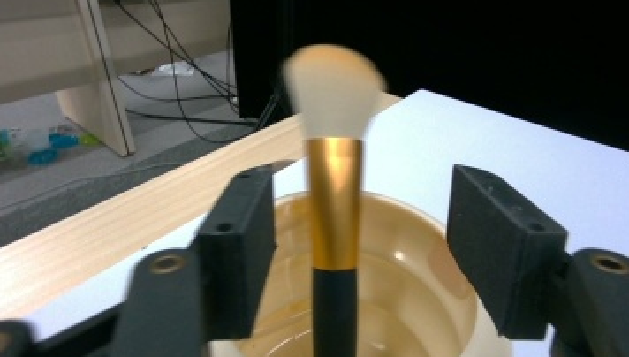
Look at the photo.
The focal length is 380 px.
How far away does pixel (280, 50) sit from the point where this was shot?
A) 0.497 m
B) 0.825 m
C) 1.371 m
C
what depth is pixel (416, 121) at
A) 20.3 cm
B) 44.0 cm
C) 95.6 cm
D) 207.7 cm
B
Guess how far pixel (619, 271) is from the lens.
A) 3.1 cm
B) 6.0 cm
B
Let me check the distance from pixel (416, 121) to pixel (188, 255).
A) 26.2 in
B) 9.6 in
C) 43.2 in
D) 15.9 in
D
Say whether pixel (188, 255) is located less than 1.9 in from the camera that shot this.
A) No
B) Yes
A
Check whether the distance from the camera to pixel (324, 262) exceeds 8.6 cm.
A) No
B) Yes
B
